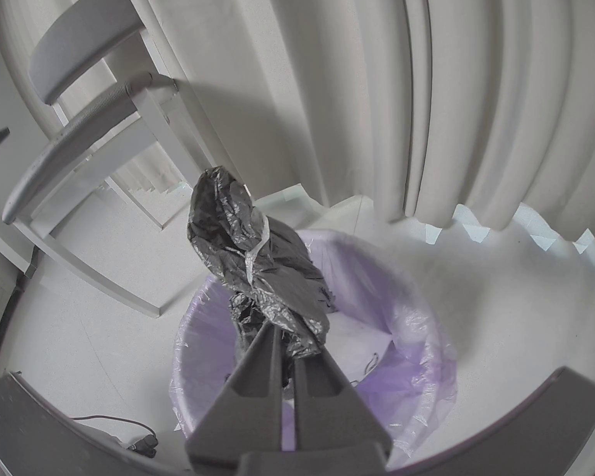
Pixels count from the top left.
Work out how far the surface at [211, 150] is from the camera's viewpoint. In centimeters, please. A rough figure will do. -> 56
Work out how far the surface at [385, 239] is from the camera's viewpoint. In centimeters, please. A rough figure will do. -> 44
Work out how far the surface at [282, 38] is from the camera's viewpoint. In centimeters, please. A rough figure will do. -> 21
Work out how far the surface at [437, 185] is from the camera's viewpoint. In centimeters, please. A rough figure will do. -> 31
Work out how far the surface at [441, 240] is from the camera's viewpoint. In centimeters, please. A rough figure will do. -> 40
